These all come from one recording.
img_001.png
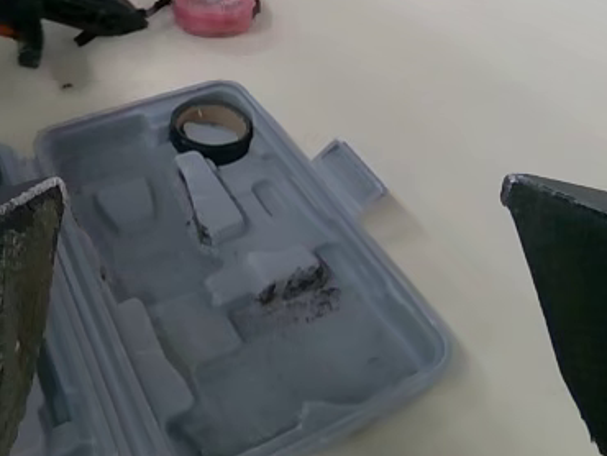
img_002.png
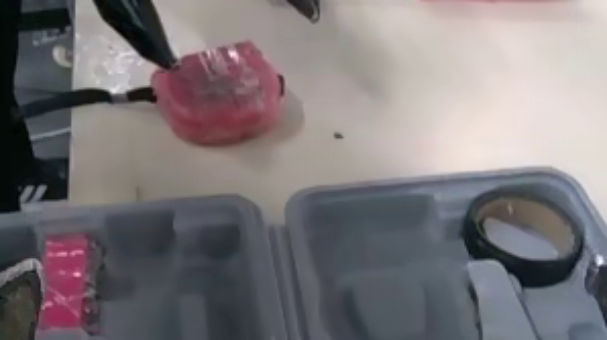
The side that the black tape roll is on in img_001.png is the left.
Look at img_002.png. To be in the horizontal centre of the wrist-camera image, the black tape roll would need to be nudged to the left.
